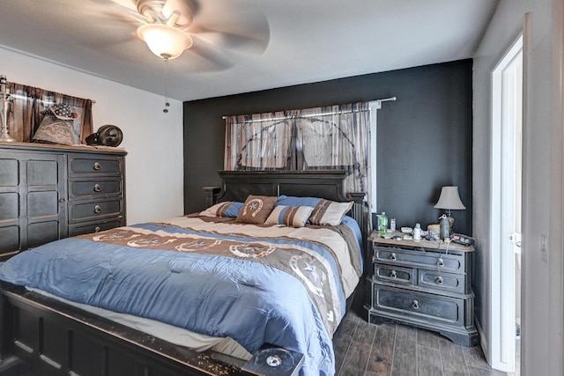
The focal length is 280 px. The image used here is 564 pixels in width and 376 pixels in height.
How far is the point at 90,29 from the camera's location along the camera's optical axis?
233 centimetres

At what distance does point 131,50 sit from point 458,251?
3508 millimetres

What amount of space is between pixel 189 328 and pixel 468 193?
2.84 metres

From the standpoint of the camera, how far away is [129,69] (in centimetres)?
322

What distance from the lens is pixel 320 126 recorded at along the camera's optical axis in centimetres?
356

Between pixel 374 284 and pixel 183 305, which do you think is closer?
pixel 183 305

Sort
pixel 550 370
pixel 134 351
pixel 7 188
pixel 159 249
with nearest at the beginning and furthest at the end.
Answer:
pixel 550 370 < pixel 134 351 < pixel 159 249 < pixel 7 188

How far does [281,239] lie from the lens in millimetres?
2205

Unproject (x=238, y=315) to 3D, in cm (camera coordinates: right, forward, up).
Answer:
(-19, 123, -56)

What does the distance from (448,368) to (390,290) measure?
2.33 feet

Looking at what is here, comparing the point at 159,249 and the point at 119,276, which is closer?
the point at 119,276

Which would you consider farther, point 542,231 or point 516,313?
point 516,313

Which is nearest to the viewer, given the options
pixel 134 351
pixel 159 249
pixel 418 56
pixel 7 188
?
pixel 134 351

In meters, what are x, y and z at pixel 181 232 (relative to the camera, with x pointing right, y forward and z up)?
(-0.89, 2.49, -0.39)

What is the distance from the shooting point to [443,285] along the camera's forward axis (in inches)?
95.3

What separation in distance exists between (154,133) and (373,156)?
124 inches

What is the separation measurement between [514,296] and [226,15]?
2921 millimetres

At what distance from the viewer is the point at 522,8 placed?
1.48m

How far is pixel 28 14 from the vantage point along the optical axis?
83.4 inches

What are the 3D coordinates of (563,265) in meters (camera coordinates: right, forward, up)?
(0.99, 0.99, -0.27)

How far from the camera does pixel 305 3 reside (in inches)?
77.2

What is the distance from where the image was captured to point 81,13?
2.10 meters

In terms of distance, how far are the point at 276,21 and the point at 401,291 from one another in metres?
2.54
